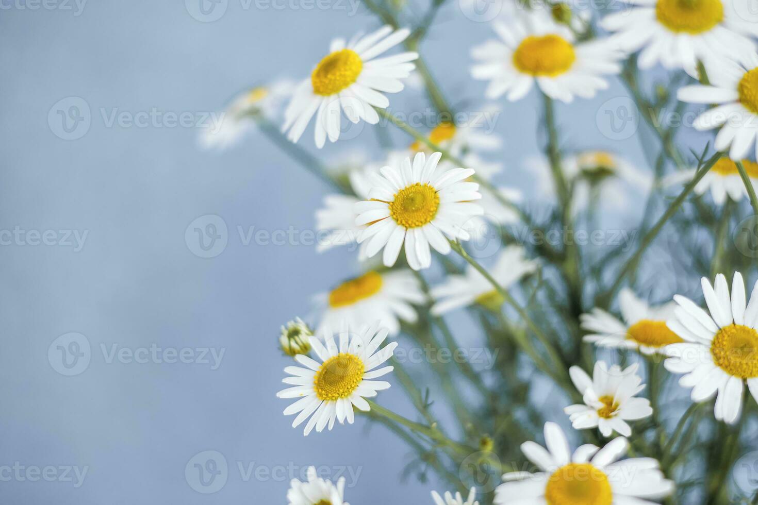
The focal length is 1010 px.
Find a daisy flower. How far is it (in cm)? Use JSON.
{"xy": [543, 61], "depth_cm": 23.9}
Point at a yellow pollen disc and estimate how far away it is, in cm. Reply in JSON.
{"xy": [544, 55], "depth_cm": 24.0}
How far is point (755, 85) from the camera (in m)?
0.194
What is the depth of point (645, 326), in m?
0.217
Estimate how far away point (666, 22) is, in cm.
21.3
